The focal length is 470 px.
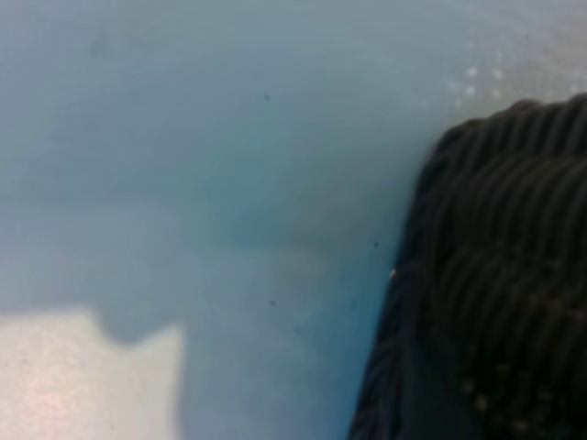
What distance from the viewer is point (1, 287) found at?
89mm

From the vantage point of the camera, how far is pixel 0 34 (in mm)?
89

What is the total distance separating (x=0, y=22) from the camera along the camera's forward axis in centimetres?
8.9
